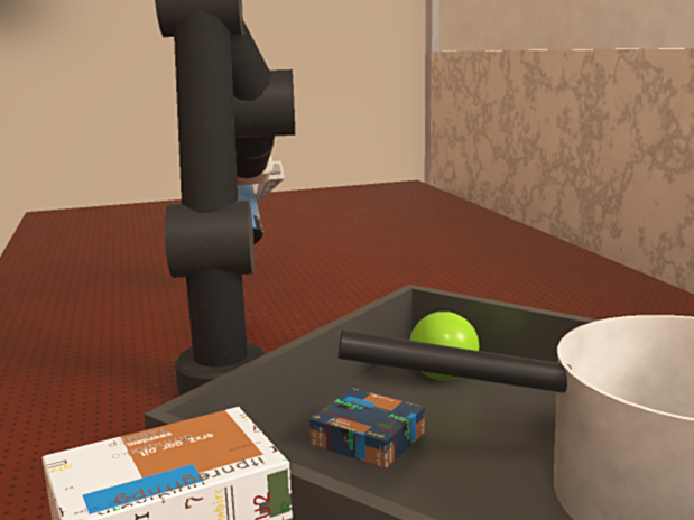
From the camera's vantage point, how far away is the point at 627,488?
20.18 inches

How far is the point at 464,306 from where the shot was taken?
2.772 ft

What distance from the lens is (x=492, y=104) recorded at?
166.9 centimetres

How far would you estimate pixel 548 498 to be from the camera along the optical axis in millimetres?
592

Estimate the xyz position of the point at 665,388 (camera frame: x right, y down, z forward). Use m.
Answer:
(0.281, 0.114, 0.668)

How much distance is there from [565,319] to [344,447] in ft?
0.91

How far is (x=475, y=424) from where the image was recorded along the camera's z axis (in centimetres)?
71.0

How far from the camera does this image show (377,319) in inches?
32.67

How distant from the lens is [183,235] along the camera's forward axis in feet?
2.38

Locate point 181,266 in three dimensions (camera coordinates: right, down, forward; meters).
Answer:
(-0.165, 0.006, 0.737)

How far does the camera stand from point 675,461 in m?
0.49

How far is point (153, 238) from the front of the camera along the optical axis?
58.02 inches

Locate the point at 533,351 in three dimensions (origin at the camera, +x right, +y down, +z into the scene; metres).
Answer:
(0.200, 0.098, 0.807)

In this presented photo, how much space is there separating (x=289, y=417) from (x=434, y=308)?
0.23 m
